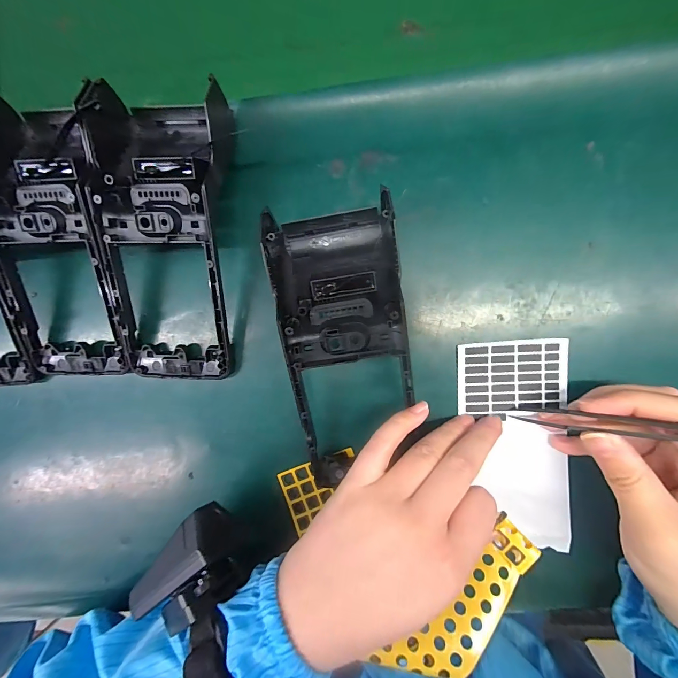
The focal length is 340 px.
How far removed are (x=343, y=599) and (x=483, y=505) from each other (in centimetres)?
8.7

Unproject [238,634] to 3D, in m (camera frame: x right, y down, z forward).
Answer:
(-0.051, 0.150, 0.170)

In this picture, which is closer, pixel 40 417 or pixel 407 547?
pixel 407 547

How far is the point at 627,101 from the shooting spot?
0.209 metres

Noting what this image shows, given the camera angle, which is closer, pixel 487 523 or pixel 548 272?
pixel 487 523

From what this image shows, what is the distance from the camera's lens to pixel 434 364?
22.6 centimetres

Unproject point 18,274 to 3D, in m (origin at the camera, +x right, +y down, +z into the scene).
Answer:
(-0.215, -0.043, 0.225)

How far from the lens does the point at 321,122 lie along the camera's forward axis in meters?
0.223

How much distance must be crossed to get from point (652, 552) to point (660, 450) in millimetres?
55

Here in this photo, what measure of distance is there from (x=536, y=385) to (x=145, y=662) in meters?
0.284

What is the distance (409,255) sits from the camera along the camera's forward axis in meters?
0.223

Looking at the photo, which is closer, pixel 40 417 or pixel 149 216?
pixel 149 216

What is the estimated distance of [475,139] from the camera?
0.708 feet

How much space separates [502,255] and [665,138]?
12.3 centimetres

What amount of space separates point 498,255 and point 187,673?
296 millimetres

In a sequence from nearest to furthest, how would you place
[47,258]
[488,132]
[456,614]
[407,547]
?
1. [407,547]
2. [456,614]
3. [488,132]
4. [47,258]

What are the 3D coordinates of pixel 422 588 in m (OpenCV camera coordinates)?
(0.040, 0.120, 0.160)

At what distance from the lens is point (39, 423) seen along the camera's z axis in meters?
0.255

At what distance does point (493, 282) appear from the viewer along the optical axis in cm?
22.3

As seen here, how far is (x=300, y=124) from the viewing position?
223mm

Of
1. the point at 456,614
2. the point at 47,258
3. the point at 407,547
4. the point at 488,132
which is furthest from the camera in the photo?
the point at 47,258

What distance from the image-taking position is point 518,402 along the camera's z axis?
0.224 metres

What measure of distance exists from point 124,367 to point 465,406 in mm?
239
